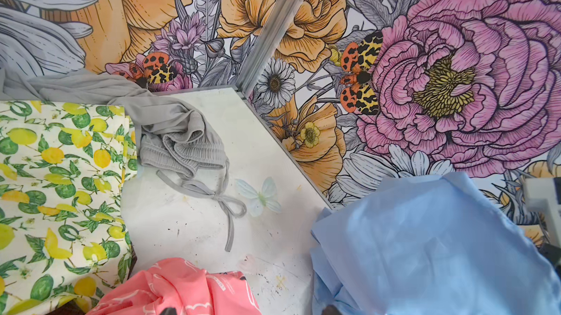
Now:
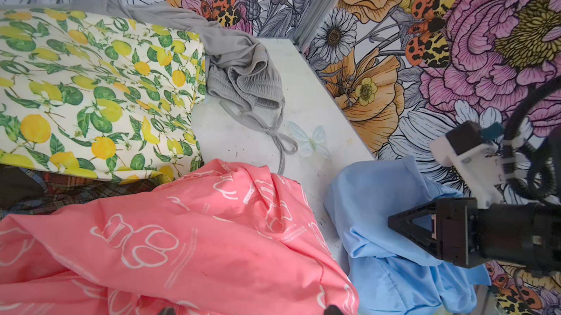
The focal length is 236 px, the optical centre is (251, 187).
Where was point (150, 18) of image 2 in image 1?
[62, 94]
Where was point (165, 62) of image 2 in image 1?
[84, 144]
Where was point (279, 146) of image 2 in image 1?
[226, 211]
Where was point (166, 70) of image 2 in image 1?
[86, 151]
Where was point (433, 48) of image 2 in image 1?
[363, 97]
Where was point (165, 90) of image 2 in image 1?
[83, 177]
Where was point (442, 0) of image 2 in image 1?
[365, 57]
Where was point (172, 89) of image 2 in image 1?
[94, 172]
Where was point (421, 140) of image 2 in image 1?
[364, 179]
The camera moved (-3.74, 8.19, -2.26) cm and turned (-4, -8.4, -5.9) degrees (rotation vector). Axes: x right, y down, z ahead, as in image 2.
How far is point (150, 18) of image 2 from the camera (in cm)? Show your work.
Same point in image 1: (62, 94)
Lens distortion: small, but non-square pixels can throw off triangulation
Estimated depth: about 37.1 cm
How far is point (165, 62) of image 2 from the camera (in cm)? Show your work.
Same point in image 1: (84, 144)
Lens distortion: small, but non-square pixels can throw off triangulation
Estimated depth: about 36.3 cm
